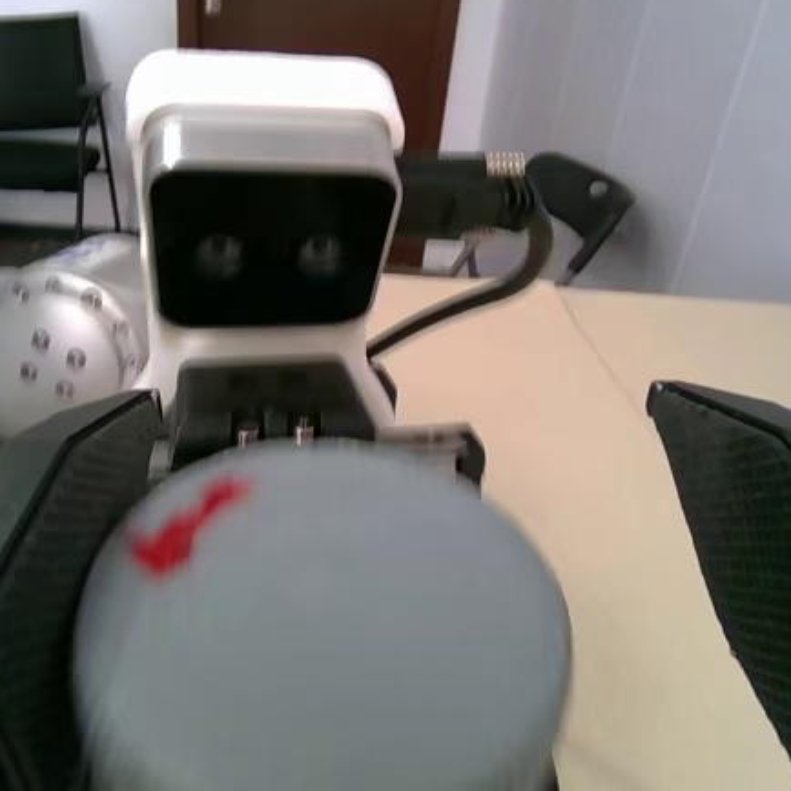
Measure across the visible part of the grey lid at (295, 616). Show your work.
Real span ≈ 5.0 cm
Opposite edges: (79, 616), (565, 616)
Apparent span = 565 - 79 = 486 px
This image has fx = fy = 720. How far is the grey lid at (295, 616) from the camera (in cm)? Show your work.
Depth = focal length * real span / apparent span = 720 * 5.0 / 486 = 7.4 cm
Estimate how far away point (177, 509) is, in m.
0.081
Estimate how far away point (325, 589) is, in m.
0.071
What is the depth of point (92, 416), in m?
0.080
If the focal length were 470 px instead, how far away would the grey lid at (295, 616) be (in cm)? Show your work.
Depth = focal length * real span / apparent span = 470 * 5.0 / 486 = 4.8 cm
